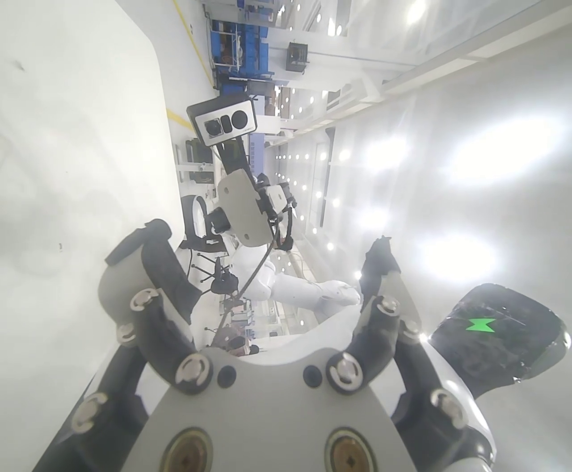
Need depth of pixel (359, 141) from the camera.
The distance between the lens and pixel (359, 141) is 4.51 metres.
Compare pixel (296, 138) with pixel (478, 19): which one is closer to the camera?
In the depth comparison of pixel (296, 138) and pixel (478, 19), the closer one is pixel (478, 19).
At what distance from the camera does pixel (320, 235) appear?
The picture puts pixel (320, 235) at a depth of 6.55 metres.
Pixel (110, 93) and pixel (312, 418): which one is nearer to the camera?
For pixel (110, 93) versus pixel (312, 418), closer to the camera is pixel (312, 418).
Quick one: depth of pixel (441, 453)?
The distance between the lens and pixel (441, 453) is 0.06 metres.
how far is it pixel (296, 138) to pixel (320, 235)
Measured in 3D, the distance from pixel (296, 138) to pixel (320, 235) is 3.51 metres.
how far away is pixel (441, 453) from pixel (110, 93)
Pixel (110, 93) and pixel (441, 453) are 0.52 metres apart.
